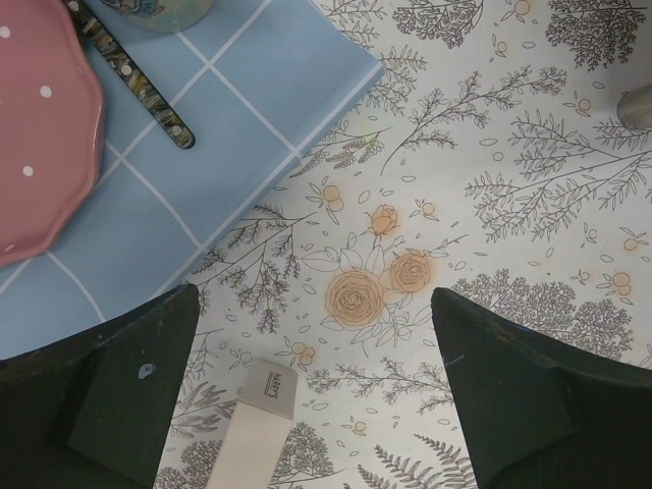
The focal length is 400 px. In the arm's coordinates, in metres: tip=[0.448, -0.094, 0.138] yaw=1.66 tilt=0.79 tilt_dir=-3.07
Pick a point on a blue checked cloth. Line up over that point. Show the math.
Blue checked cloth: at (255, 92)
Where the gripper would land: (315, 260)
Offset right in the picture ~ -0.037 m
Offset up in the picture ~ 0.107 m
Picture right, in the arm's axes = (cos(yaw), sin(yaw)) = (cos(1.66), sin(1.66)) = (-0.089, 0.996)
Picture up, in the arm's axes = (-sin(yaw), cos(yaw)) = (-0.996, -0.089)
Move = offset right * picture right + offset up * picture up = -0.037 * (-0.089, 0.996) + 0.107 * (-0.996, -0.089) = (-0.103, -0.046) m
New position = tip + move = (0.448, -0.094) + (-0.103, -0.046) = (0.345, -0.140) m
Length of the move = sqrt((-0.103)**2 + (-0.046)**2) = 0.113 m
Lined up before moving (within 0.02 m)? 0.113 >= 0.02, so no
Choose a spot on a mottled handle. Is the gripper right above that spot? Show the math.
Mottled handle: at (138, 83)
Where the gripper would land: (315, 260)
Offset right in the picture ~ -0.108 m
Offset up in the picture ~ 0.111 m
Picture right, in the arm's axes = (cos(yaw), sin(yaw)) = (cos(1.66), sin(1.66)) = (-0.089, 0.996)
Picture up, in the arm's axes = (-sin(yaw), cos(yaw)) = (-0.996, -0.089)
Move = offset right * picture right + offset up * picture up = -0.108 * (-0.089, 0.996) + 0.111 * (-0.996, -0.089) = (-0.101, -0.117) m
New position = tip + move = (0.448, -0.094) + (-0.101, -0.117) = (0.347, -0.211) m
Length of the move = sqrt((-0.101)**2 + (-0.117)**2) = 0.155 m
Lined up (within 0.02 m)? 0.155 >= 0.02, so no
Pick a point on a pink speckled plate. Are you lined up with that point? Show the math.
Pink speckled plate: at (41, 132)
Where the gripper would land: (315, 260)
Offset right in the picture ~ -0.170 m
Offset up in the picture ~ 0.082 m
Picture right, in the arm's axes = (cos(yaw), sin(yaw)) = (cos(1.66), sin(1.66)) = (-0.089, 0.996)
Picture up, in the arm's axes = (-sin(yaw), cos(yaw)) = (-0.996, -0.089)
Move = offset right * picture right + offset up * picture up = -0.170 * (-0.089, 0.996) + 0.082 * (-0.996, -0.089) = (-0.067, -0.177) m
New position = tip + move = (0.448, -0.094) + (-0.067, -0.177) = (0.381, -0.271) m
Length of the move = sqrt((-0.067)**2 + (-0.177)**2) = 0.189 m
Lined up (within 0.02 m)? 0.189 >= 0.02, so no
